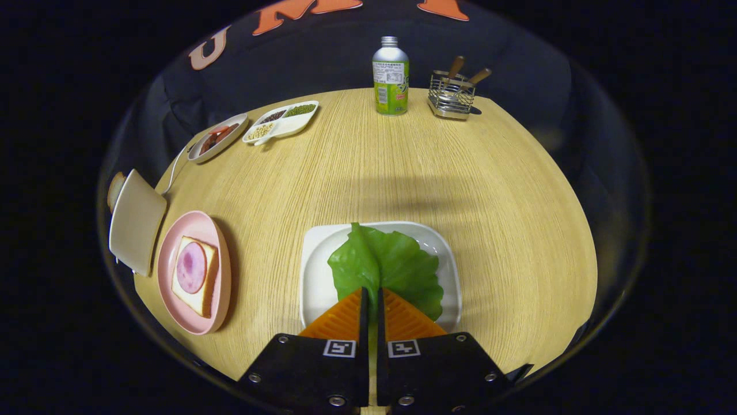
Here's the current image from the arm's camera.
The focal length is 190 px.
What's the z-distance of the white tray @ column 315, row 271 from the camera? Round it. Answer: 17 centimetres.
How far back from the lens is the surface at column 291, row 255? Round it. Answer: 18 centimetres.
Compare the depth of the surface at column 340, row 178 and the pink plate @ column 221, row 259; which is closer to the camera? Answer: The pink plate @ column 221, row 259.
what depth is the leafy greens @ column 387, row 266 at
Round it. Answer: 15 centimetres.
Give the depth of the surface at column 417, row 86 relative to the camera. Round it. Answer: 44 centimetres.
For this image, determine the depth of the surface at column 356, row 292. Round it. Answer: 13 centimetres.
